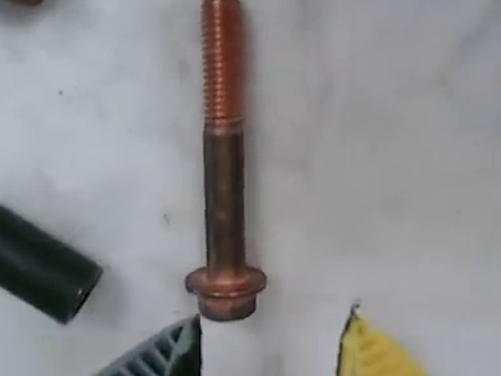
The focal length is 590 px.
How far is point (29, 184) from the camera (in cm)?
16.8
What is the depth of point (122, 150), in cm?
16.1
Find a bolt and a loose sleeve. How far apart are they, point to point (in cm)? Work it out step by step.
Bolt: pixel (225, 167), depth ≈ 14.9 cm
Loose sleeve: pixel (27, 259), depth ≈ 15.6 cm
Offset across the image ≈ 5.8 cm
Depth offset = 15.6 - 14.9 = 0.7 cm
Distance = sqrt(offset across the image^2 + depth offset^2) = sqrt(5.8^2 + 0.7^2) = 5.8 cm
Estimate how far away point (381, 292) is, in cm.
16.2
